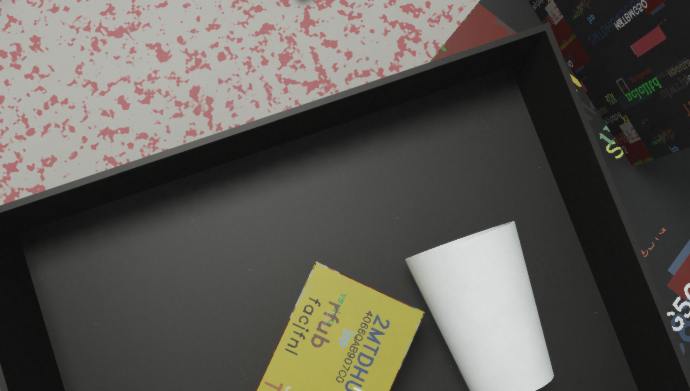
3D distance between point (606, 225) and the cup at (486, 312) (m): 0.11
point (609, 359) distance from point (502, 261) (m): 0.14
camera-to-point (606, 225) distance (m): 0.41
